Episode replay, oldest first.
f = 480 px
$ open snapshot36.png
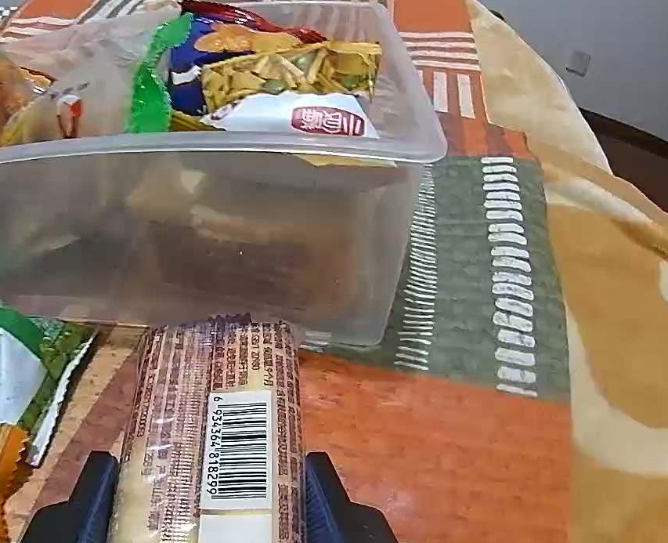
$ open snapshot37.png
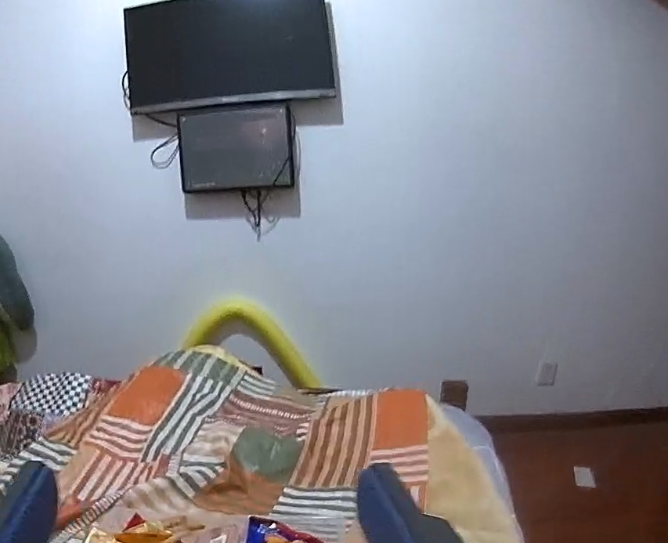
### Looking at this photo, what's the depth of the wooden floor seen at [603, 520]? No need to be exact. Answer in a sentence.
The wooden floor seen at [603, 520] sits 130 cm from the camera.

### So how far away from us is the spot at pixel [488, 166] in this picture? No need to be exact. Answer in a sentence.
Looking through the camera, the spot at pixel [488, 166] is about 173 cm away.

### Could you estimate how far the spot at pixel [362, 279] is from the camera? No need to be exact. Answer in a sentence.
The distance between the lens and the spot at pixel [362, 279] is 179 cm.

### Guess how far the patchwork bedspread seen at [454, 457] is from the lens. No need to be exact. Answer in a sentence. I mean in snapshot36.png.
From the lens, the patchwork bedspread seen at [454, 457] is about 13 cm away.

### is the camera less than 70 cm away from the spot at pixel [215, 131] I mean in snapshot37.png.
No.

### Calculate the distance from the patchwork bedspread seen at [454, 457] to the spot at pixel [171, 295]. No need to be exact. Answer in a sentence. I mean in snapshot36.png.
The distance separating the patchwork bedspread seen at [454, 457] and the spot at pixel [171, 295] is roughly 10 cm.

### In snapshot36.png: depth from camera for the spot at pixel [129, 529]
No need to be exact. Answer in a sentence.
By my estimate, the spot at pixel [129, 529] is 8 cm from the camera.

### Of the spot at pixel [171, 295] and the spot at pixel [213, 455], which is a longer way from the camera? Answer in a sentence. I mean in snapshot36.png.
Given the spot at pixel [171, 295] and the spot at pixel [213, 455], the farther one from the lens is the spot at pixel [171, 295].

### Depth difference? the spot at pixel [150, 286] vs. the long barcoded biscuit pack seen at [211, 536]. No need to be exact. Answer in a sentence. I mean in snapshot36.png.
The offset in depth of the spot at pixel [150, 286] relative to the long barcoded biscuit pack seen at [211, 536] is 6 cm.

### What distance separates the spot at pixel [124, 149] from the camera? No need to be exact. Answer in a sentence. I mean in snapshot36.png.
In camera coordinates, the spot at pixel [124, 149] has a depth of 10 cm.

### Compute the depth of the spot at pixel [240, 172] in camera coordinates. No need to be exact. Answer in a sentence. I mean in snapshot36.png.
In camera coordinates, the spot at pixel [240, 172] has a depth of 11 cm.

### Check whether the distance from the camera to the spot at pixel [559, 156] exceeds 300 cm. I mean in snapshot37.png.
No.

